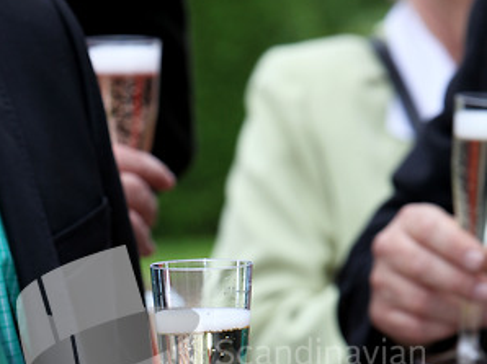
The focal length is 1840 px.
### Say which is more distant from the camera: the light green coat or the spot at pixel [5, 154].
The light green coat.

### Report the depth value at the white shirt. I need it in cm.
Roughly 167 centimetres.

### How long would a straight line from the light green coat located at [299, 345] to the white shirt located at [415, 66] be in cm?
My estimate is 28 centimetres.

